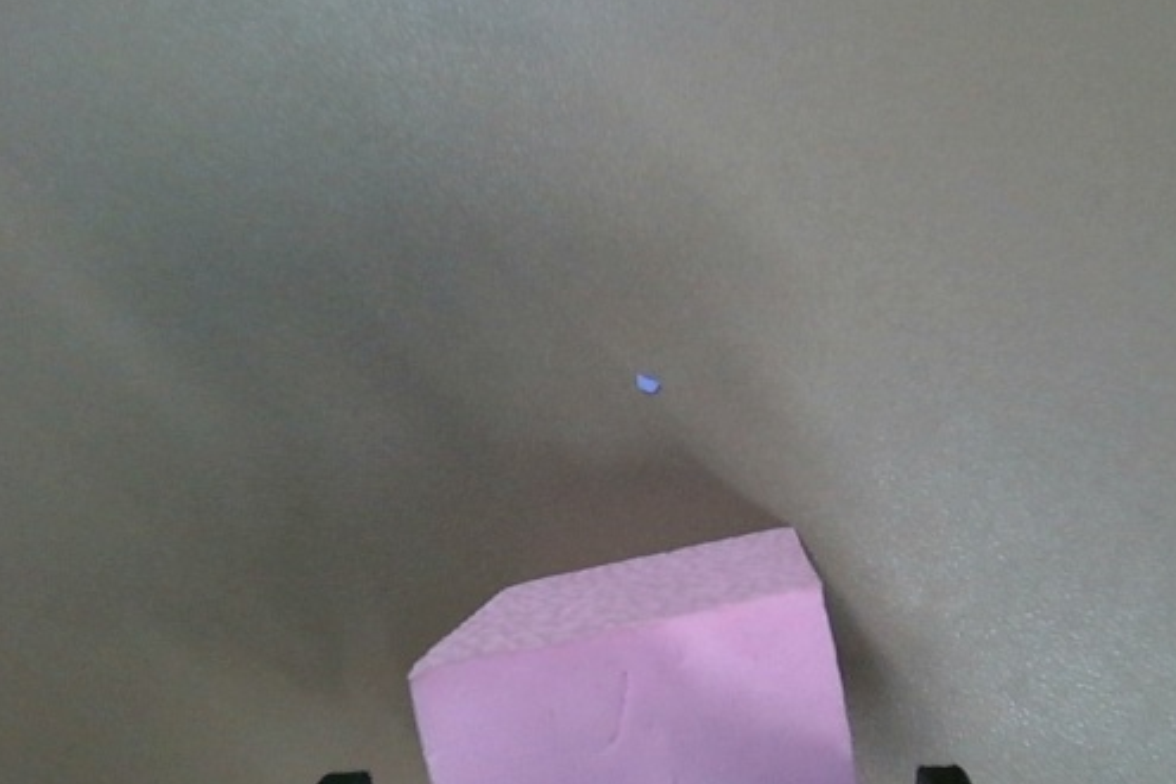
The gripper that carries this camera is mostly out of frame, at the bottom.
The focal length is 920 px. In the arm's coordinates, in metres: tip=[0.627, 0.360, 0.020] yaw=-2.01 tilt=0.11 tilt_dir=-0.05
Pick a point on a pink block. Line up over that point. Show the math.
Pink block: pixel (637, 740)
Where the gripper would land: (648, 780)
Error right in the picture ~ 0.002 m
Error up in the picture ~ 0.019 m
Picture right, in the arm's axes = (cos(yaw), sin(yaw)) = (cos(-2.01), sin(-2.01)) = (-0.425, -0.905)
Picture up, in the arm's axes = (-sin(yaw), cos(yaw)) = (0.905, -0.425)
Move = error right * picture right + error up * picture up = 0.002 * (-0.425, -0.905) + 0.019 * (0.905, -0.425) = (0.016, -0.010) m
Goal = tip + move = (0.627, 0.360) + (0.016, -0.010) = (0.643, 0.350) m
Length of the move = sqrt(0.016**2 + (-0.010)**2) = 0.019 m
Lined up to begin with (within 0.02 m)? 0.019 < 0.02, so yes
